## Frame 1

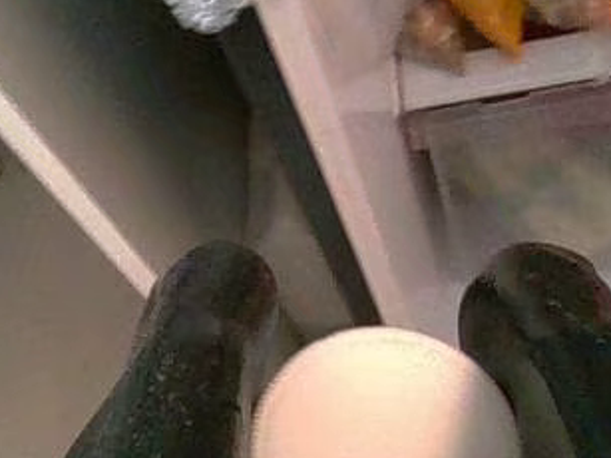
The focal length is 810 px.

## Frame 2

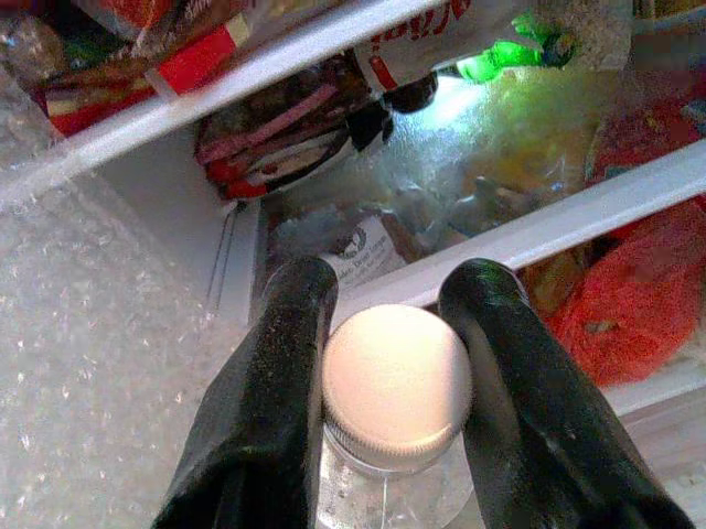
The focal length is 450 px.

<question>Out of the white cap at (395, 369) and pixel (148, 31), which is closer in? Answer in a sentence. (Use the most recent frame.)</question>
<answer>Looking at the white cap at (395, 369) and pixel (148, 31), the camera sits closer to the white cap at (395, 369).</answer>
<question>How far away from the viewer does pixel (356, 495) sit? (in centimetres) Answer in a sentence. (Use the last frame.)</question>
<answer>The z-distance from the camera to pixel (356, 495) is 9.5 centimeters.</answer>
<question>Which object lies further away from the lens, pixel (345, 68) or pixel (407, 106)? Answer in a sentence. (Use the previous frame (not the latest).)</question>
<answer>In terms of distance to the camera, between pixel (345, 68) and pixel (407, 106) the larger belongs to pixel (407, 106).</answer>
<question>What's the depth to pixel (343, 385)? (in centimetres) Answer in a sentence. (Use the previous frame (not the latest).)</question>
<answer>The depth of pixel (343, 385) is 8.0 centimeters.</answer>
